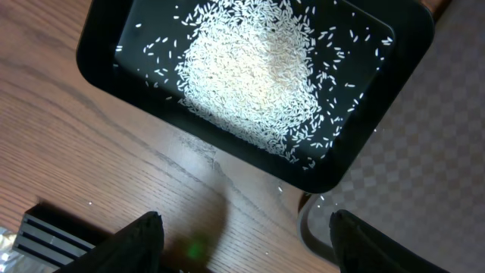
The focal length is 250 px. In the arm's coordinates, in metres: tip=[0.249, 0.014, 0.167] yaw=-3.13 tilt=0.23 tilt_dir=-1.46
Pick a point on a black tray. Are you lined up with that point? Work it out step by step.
Black tray: pixel (114, 14)
Where the gripper would land: (247, 131)
Error right in the picture ≈ -0.127 m
Error up in the picture ≈ 0.113 m
Picture right, in the arm's axes = (cos(yaw), sin(yaw)) = (cos(-3.13), sin(-3.13)) = (-1.000, -0.012)
Picture up, in the arm's axes = (-sin(yaw), cos(yaw)) = (0.012, -1.000)
Move = error right · picture right + error up · picture up = -0.127 · (-1.000, -0.012) + 0.113 · (0.012, -1.000) = (0.128, -0.111) m
Goal = tip + move = (0.249, 0.014) + (0.128, -0.111) = (0.377, -0.097) m
Distance to move = √(0.128² + (-0.111)²) = 0.169 m
Lined up (within 0.02 m)? 0.169 ≥ 0.02, so no
